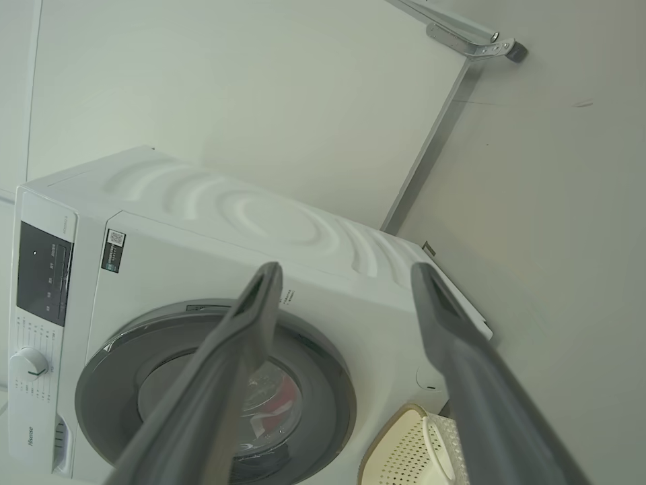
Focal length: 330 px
Query: What's the distance from my viewpoint to the spot at (371, 31) in inches? Just the number.
Result: 35.4
Query: what is distance of the spot at (443, 457) to the camera
[inches] Just the number.
Result: 18.6
Query: How far is the spot at (452, 136) from where the picture was taken in inches? Just the number.
Result: 40.6
Query: Give me the range from the camera to the spot at (22, 331). [inches] Just the number.
Result: 19.6
Query: Give the depth of the spot at (378, 405) relative to the camera. [inches] Just the number.
Result: 24.4
Query: i need the depth for the spot at (42, 425)
[inches] Just the number.
Result: 22.4
